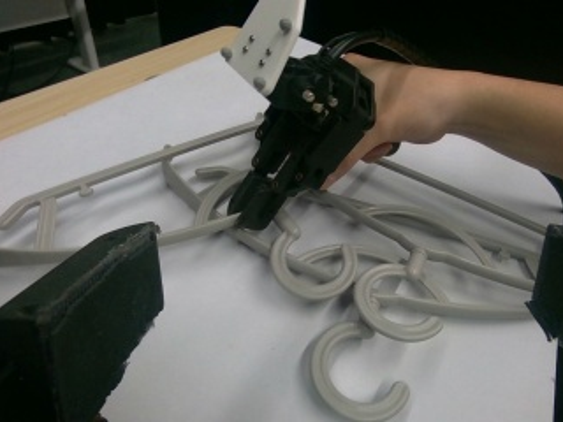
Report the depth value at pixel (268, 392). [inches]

around 9.3 in

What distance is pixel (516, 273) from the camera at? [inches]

around 12.6 in

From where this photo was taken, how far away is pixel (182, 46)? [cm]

around 62.8 cm

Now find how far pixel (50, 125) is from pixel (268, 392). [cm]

around 35.2 cm

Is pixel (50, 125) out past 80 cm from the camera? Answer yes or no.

no

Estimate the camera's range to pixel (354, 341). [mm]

around 266 mm

